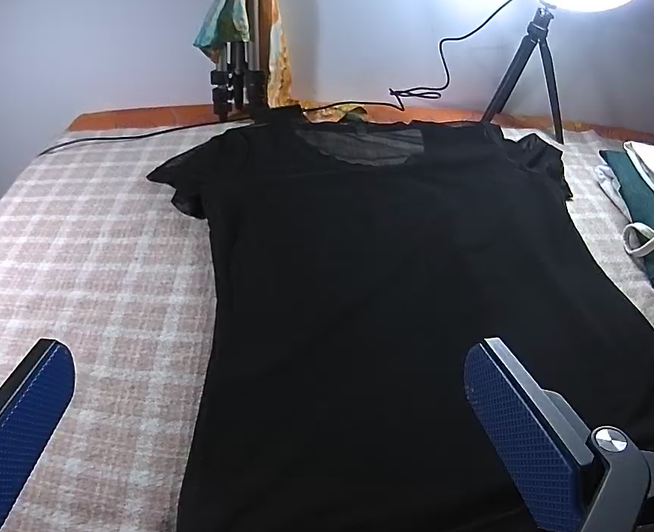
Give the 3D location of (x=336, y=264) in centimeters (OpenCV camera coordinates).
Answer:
(0.8, -0.1, 40.1)

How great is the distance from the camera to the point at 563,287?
0.39 m

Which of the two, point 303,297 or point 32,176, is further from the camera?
point 32,176

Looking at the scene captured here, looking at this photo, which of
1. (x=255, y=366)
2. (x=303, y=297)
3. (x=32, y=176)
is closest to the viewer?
(x=255, y=366)

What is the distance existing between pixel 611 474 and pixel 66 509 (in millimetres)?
289

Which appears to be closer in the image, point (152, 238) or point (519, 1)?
point (152, 238)

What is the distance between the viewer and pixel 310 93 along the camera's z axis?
2.227 ft

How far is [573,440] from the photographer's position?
7.5 cm

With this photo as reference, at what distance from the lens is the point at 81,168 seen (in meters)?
0.52

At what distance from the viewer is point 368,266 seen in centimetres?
40.2

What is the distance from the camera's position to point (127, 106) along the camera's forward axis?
0.67 m

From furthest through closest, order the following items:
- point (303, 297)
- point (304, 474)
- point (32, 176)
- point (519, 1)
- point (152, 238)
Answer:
point (519, 1), point (32, 176), point (152, 238), point (303, 297), point (304, 474)

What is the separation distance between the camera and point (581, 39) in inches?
24.45

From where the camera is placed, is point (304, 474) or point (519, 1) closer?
point (304, 474)

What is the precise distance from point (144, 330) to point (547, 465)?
0.33 meters

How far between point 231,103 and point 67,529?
571 millimetres

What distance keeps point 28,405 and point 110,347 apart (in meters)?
0.27

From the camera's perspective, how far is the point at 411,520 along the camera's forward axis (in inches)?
9.46

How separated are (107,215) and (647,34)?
0.90 meters

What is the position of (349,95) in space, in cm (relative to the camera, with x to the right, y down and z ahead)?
(3.9, -26.3, 68.6)

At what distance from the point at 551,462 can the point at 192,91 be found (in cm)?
70.9

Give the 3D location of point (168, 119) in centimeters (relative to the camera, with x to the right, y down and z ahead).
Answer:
(-23.6, -21.8, 63.9)

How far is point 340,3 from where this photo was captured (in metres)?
0.58
